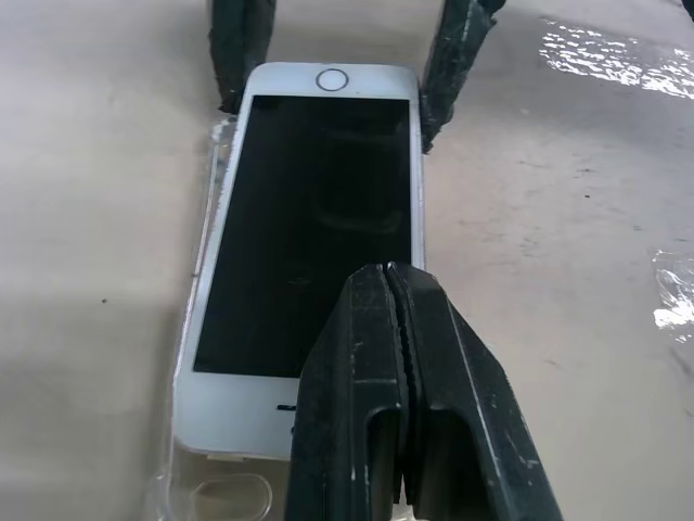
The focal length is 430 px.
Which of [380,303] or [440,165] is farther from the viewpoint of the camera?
[440,165]

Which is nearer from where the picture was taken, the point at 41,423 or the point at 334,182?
the point at 41,423

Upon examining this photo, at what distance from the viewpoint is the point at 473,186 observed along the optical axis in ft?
0.458

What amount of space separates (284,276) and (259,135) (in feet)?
0.158

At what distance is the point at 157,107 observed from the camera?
0.466ft

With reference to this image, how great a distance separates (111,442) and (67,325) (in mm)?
31

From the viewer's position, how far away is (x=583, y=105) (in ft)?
0.556

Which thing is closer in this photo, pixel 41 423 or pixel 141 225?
pixel 41 423

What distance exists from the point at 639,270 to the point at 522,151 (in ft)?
0.178

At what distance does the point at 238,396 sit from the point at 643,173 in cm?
15.4

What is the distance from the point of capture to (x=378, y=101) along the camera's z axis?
0.435ft

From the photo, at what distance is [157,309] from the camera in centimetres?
10.8

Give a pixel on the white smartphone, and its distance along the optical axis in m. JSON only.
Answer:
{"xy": [308, 233], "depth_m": 0.110}

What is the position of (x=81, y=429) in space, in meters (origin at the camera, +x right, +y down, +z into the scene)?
(-0.059, 0.037, 0.093)

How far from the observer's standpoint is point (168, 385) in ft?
0.328

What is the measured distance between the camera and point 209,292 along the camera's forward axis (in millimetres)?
101

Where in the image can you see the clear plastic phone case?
[210, 494]

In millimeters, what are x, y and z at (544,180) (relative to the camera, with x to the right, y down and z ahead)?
(66, -27, 144)

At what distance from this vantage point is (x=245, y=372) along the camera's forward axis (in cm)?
9.1
